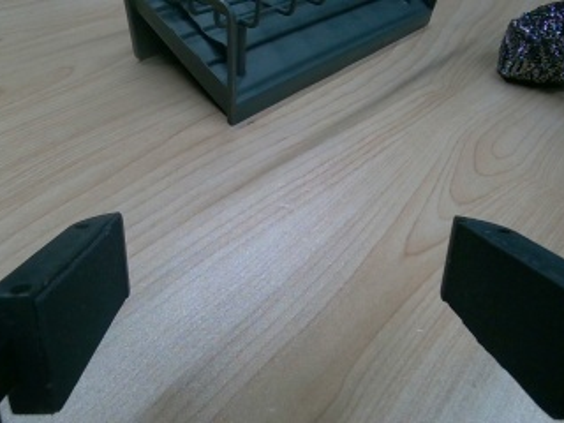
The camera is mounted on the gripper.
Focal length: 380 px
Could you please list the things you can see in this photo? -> I can see a dark rack with wire parts, a dark sparkly object, a wood-grain surface and two dark gripper fingers.
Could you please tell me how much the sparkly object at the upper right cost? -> I'm sorry, but I can't tell its price from the photo.
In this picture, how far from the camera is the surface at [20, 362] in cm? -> 6.0 centimetres
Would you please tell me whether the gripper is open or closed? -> The gripper is open, with a wide gap between its two fingers.
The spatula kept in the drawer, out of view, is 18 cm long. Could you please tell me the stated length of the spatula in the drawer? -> The spatula in the drawer is stated to be 18 cm long.
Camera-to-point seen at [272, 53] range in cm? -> 23.0 centimetres
